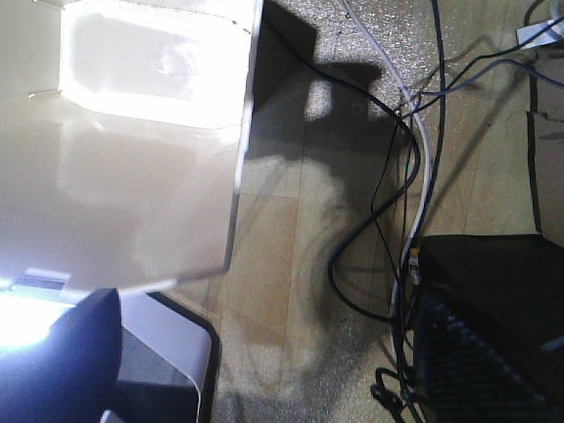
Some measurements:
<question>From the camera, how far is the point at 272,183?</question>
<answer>about 72.4 centimetres</answer>
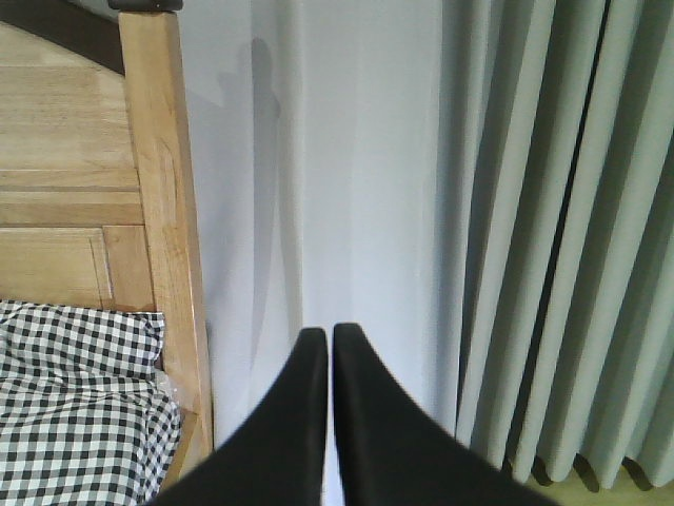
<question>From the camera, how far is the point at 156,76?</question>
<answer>about 68.5 centimetres</answer>
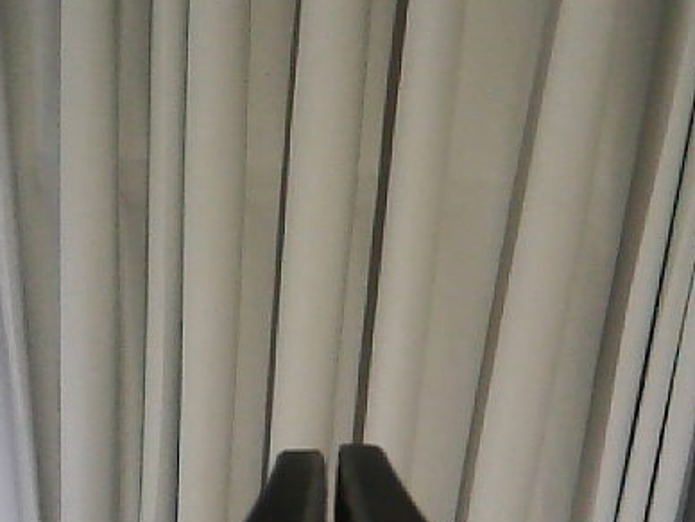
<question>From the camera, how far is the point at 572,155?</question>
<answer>about 93.4 centimetres</answer>
